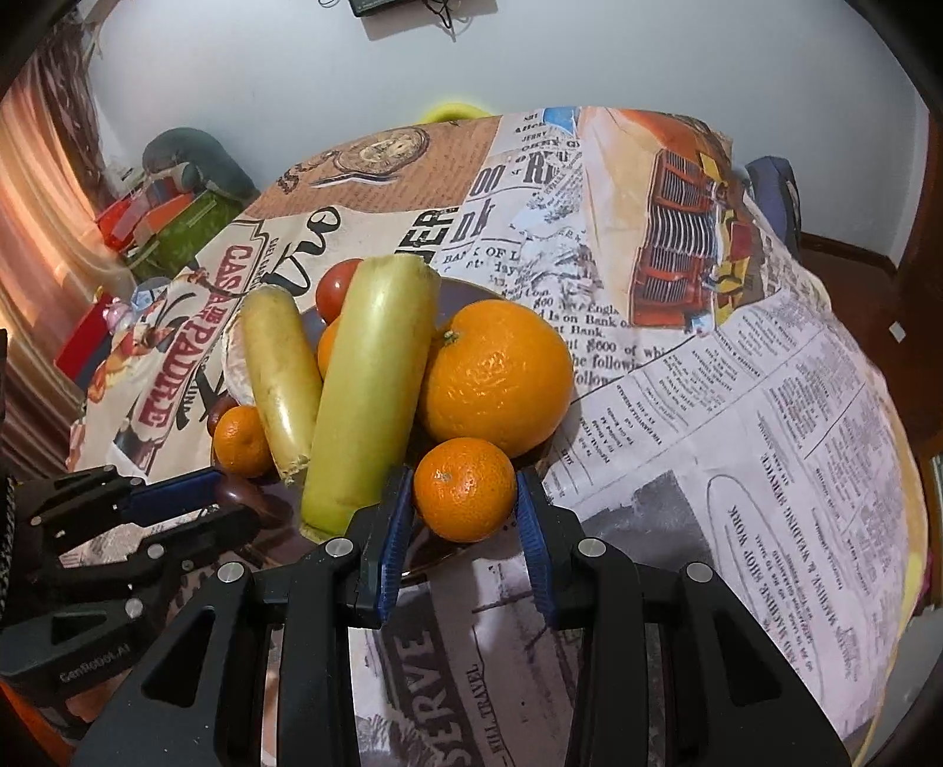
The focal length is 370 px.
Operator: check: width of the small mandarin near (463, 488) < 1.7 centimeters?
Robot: No.
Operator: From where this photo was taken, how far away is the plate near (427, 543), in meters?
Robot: Approximately 0.131 meters.
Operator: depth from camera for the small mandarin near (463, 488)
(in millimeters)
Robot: Approximately 102 millimeters.
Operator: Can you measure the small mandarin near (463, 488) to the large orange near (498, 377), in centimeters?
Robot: Approximately 4.0 centimeters.
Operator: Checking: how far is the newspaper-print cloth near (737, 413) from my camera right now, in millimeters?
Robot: Approximately 135 millimeters.
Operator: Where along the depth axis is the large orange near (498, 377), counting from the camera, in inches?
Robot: Approximately 4.8 inches.
